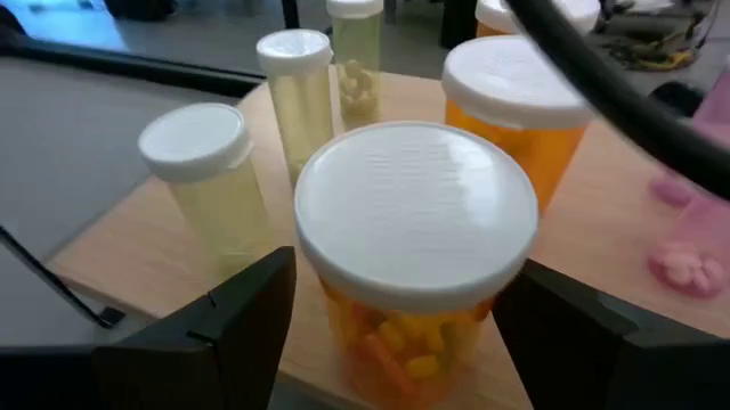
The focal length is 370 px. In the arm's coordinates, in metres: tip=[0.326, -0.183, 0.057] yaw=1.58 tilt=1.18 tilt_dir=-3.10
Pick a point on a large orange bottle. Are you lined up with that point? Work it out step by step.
Large orange bottle: at (416, 218)
Where the gripper would land if it went straight down: (399, 266)
Error right in the image ≈ 0.003 m
Error up in the image ≈ -0.013 m (measured in the arm's xy plane; from this camera angle, the point appears above the landing spot)
Image right, in the arm's axes = (cos(yaw), sin(yaw)) = (cos(1.58), sin(1.58)) = (-0.009, 1.000)
Image up, in the arm's axes = (-sin(yaw), cos(yaw)) = (-1.000, -0.009)
Move = error right × image right + error up × image up = 0.003 × (-0.009, 1.000) + (-0.013) × (-1.000, -0.009) = (0.013, 0.003) m
Target = tip + move = (0.326, -0.183) + (0.013, 0.003) = (0.339, -0.180) m
Distance to move = √(0.013² + 0.003²) = 0.013 m
Lined up (within 0.02 m)? 0.013 < 0.02, so yes
